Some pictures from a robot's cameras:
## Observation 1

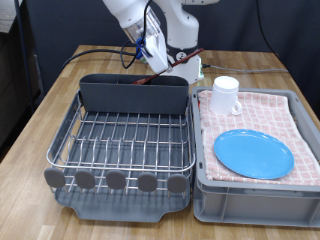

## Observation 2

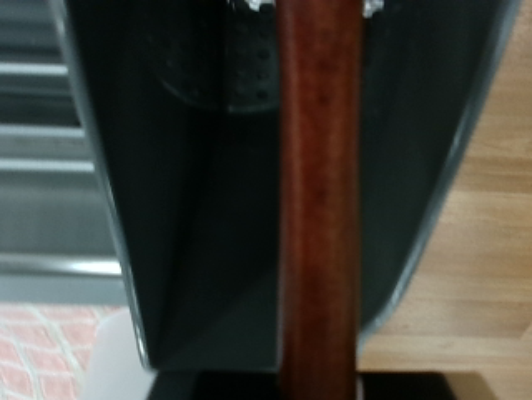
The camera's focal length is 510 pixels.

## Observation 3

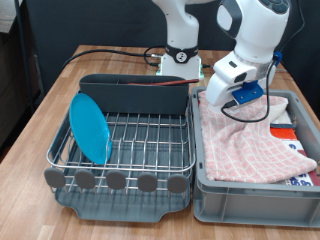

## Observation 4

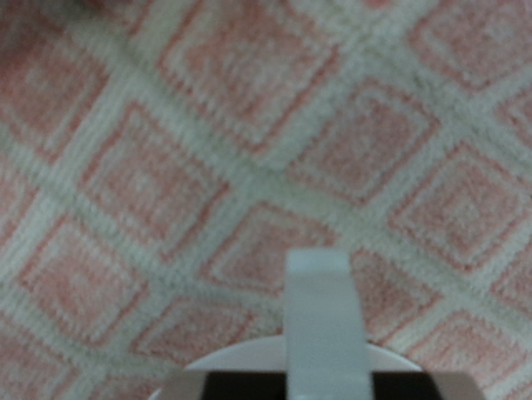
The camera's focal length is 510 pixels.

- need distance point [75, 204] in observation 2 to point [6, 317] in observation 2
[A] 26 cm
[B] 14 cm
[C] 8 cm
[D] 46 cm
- C
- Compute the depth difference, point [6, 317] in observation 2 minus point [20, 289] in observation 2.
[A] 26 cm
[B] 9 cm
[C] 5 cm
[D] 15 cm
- C
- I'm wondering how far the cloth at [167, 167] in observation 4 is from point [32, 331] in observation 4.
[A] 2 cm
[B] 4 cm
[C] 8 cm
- B
